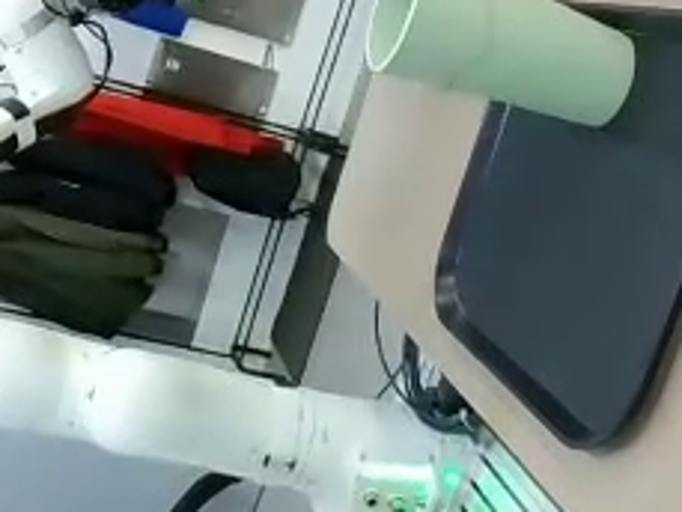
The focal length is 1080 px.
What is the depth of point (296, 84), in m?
4.437
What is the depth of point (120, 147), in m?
4.101
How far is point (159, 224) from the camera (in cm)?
425.5
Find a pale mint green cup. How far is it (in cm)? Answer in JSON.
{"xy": [454, 28], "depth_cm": 61.2}
